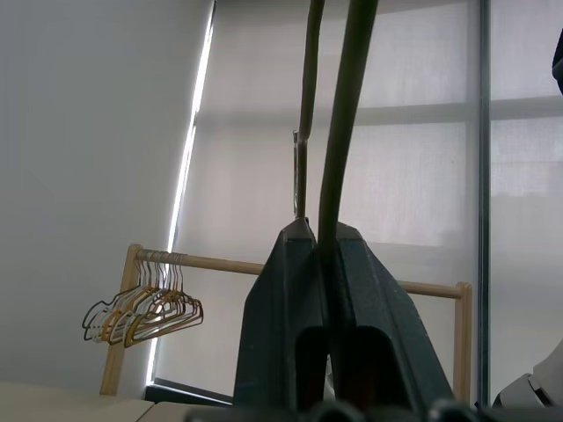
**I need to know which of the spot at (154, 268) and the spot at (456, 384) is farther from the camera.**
spot at (154, 268)

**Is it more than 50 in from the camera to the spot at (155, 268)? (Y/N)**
N

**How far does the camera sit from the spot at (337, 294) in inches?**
2.6

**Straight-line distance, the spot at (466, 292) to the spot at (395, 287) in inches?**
30.5

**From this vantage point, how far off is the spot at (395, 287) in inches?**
2.7

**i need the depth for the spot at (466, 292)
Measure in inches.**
28.8

